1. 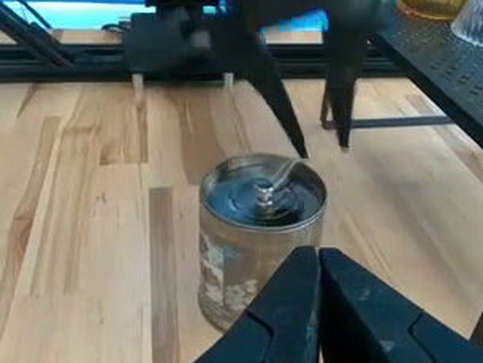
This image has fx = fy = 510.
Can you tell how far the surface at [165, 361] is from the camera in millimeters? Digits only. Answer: 310
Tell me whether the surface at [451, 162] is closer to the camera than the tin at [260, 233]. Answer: No.
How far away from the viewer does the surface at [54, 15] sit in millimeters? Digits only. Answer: 800
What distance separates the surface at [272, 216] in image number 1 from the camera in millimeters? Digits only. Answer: 278
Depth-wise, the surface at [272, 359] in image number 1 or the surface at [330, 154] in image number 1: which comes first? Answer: surface at [272, 359] in image number 1
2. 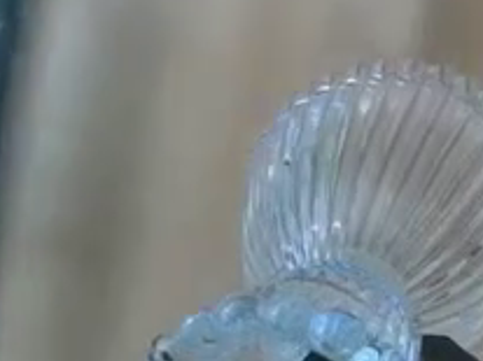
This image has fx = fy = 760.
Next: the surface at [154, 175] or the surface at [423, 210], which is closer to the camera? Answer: surface at [423, 210]
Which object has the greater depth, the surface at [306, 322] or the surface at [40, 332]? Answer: surface at [40, 332]
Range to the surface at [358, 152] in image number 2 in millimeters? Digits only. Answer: 139
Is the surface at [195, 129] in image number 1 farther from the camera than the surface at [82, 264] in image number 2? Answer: Yes.
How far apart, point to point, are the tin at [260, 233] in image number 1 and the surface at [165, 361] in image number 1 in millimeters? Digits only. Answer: 105
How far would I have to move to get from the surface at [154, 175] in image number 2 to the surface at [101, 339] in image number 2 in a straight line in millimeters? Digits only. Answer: 82
